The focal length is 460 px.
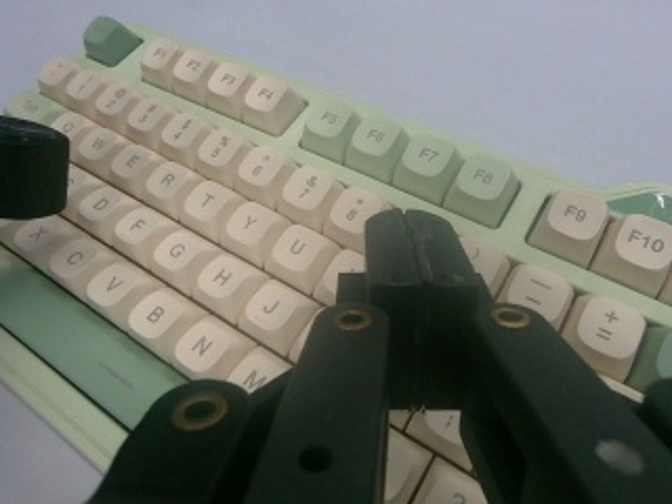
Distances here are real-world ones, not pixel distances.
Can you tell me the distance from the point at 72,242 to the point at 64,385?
46 millimetres

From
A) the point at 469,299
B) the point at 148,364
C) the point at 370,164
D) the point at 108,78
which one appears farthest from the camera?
the point at 108,78

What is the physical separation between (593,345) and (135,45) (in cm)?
21.9

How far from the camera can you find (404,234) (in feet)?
0.27

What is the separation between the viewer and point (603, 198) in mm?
134

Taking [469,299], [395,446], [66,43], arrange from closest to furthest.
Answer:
[469,299] → [395,446] → [66,43]

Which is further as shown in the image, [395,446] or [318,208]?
[318,208]

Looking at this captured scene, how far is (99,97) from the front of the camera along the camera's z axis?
187 mm

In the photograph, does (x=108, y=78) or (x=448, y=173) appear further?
(x=108, y=78)

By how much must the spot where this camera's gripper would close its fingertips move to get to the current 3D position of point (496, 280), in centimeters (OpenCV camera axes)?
(2.6, 0.1, 1.0)

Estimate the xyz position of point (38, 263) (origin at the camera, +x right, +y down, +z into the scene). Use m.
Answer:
(-0.095, 0.004, 0.154)

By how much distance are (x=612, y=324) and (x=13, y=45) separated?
346 millimetres

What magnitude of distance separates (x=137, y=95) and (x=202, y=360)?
0.381 ft

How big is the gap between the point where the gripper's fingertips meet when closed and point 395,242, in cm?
3.5

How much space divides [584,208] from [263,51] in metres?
0.19

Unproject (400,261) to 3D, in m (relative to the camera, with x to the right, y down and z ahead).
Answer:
(0.010, 0.002, 0.072)

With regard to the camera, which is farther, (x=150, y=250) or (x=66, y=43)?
(x=66, y=43)

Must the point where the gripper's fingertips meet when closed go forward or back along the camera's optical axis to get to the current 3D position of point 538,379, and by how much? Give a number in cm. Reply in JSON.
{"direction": "back", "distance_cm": 6.0}

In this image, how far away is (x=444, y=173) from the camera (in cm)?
13.9

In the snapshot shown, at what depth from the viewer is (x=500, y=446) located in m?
0.06

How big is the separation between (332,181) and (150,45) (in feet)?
0.42

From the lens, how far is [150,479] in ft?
0.15

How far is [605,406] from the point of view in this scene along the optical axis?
47mm

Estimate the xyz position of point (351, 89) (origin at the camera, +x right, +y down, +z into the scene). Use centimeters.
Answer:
(0.8, -8.0, 22.5)

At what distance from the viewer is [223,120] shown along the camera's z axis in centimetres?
17.8

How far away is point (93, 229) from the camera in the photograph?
160 mm

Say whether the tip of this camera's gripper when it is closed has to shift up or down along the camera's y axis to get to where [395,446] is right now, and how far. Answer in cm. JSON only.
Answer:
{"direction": "down", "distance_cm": 3.9}
